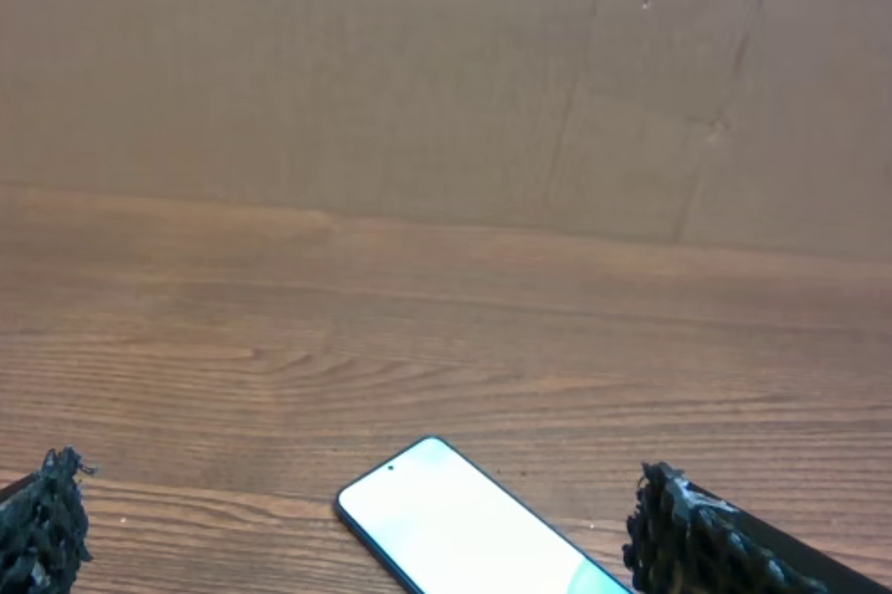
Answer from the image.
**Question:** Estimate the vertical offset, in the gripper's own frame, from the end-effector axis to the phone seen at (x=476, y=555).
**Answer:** 159 mm down

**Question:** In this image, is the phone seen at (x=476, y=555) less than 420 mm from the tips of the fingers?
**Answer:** Yep

